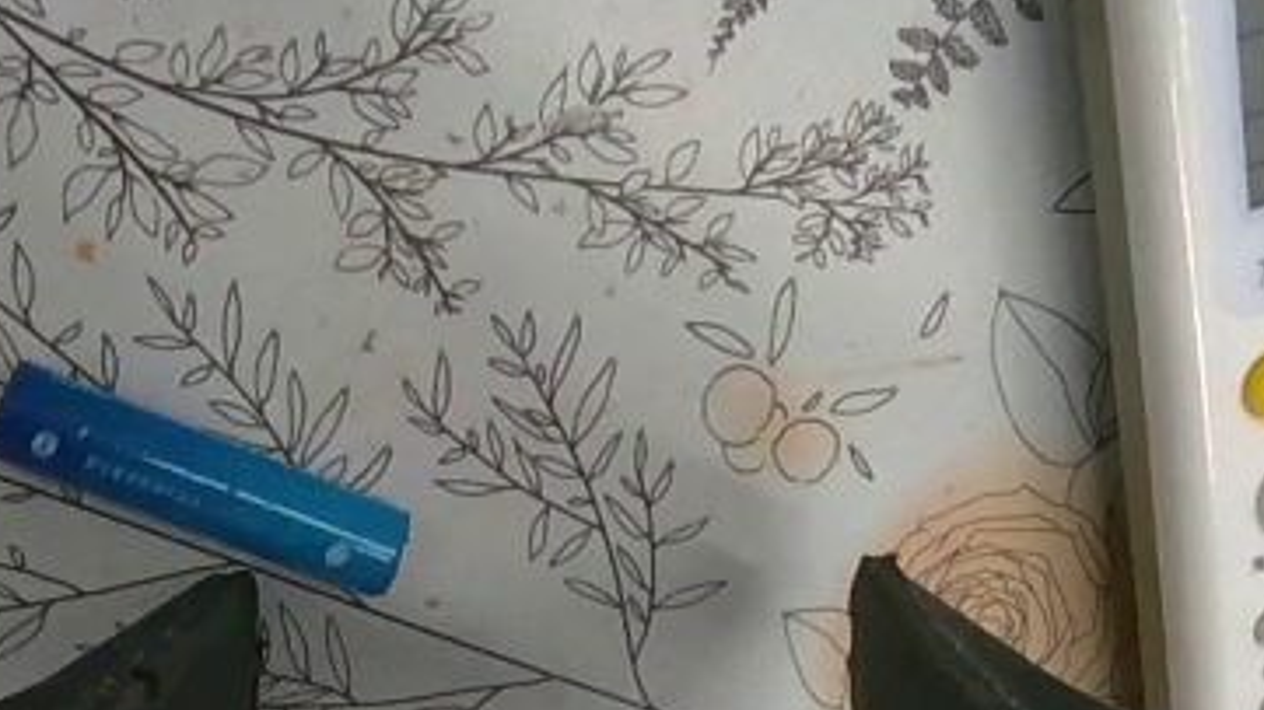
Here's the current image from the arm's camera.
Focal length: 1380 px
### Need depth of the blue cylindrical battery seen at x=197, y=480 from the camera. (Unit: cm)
14.4 centimetres

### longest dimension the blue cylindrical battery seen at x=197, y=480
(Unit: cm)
4.5 centimetres

